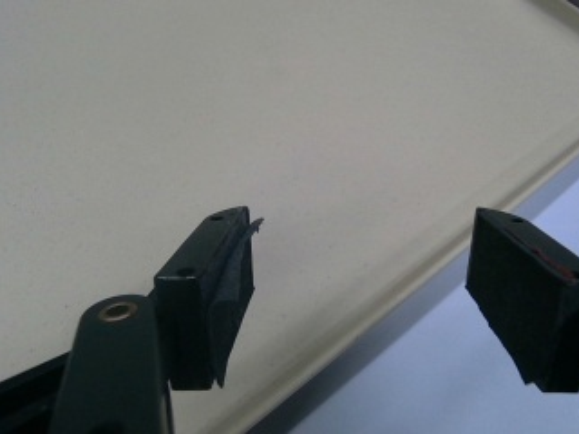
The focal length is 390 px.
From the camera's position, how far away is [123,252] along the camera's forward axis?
0.185m

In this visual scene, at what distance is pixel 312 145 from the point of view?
0.213 meters

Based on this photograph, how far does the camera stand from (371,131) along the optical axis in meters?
0.217

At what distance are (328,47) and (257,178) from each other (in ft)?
0.358

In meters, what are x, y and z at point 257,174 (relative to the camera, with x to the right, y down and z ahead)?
(-0.016, -0.022, 0.205)

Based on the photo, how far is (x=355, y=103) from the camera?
8.93 inches

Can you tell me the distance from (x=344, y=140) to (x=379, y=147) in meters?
0.019

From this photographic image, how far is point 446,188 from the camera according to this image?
0.652 feet

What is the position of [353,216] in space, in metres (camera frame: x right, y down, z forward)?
(0.032, 0.000, 0.192)

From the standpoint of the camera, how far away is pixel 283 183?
20.2cm

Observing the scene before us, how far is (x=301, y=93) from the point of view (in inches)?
9.09

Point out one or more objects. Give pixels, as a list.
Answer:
- tray (212, 109)

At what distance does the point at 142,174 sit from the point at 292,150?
3.03 inches

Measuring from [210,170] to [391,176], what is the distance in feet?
0.307

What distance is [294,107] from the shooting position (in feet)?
0.740
